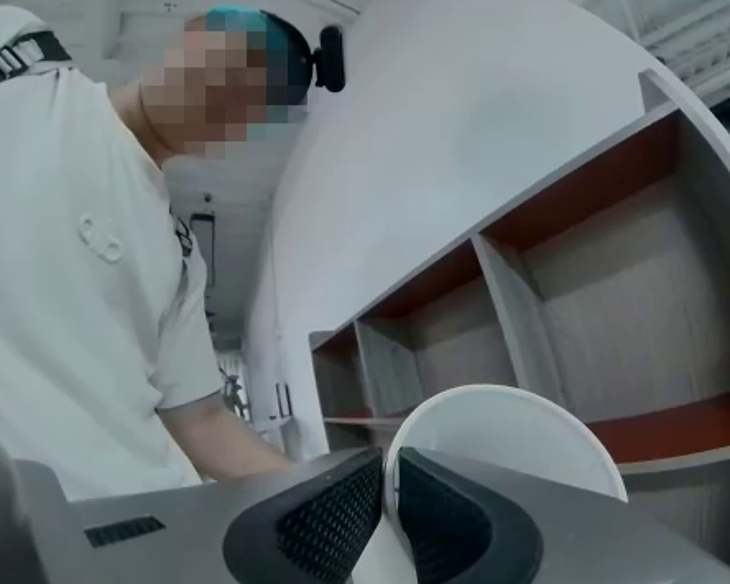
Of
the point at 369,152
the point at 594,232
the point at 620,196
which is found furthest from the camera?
the point at 369,152

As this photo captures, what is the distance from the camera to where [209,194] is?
2153 mm

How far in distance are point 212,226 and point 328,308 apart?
5.533ft

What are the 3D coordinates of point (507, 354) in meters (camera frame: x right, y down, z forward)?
(0.233, 0.100, 0.358)

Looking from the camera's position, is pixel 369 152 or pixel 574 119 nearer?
pixel 574 119

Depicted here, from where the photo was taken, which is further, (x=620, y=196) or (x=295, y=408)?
(x=295, y=408)

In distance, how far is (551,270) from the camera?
30.3cm

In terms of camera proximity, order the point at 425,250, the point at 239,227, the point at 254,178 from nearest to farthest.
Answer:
the point at 425,250
the point at 254,178
the point at 239,227

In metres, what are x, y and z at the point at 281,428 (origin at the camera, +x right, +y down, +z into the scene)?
(-0.725, 1.118, 1.880)

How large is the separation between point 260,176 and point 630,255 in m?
2.497

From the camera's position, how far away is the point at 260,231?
2775 mm

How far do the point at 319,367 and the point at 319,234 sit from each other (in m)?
0.621

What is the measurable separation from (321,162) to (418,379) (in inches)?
44.33

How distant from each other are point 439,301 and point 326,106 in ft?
4.403

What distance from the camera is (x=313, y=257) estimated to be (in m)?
1.199

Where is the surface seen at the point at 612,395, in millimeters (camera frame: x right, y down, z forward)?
(319, 129, 211)

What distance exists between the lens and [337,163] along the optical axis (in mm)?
1017

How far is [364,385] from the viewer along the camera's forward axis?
0.775 m

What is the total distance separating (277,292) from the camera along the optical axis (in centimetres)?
190.2

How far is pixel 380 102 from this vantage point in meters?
0.756

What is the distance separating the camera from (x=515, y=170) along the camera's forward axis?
36.6 cm

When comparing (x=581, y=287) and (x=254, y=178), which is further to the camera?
(x=254, y=178)

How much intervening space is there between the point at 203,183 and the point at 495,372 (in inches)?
102.25
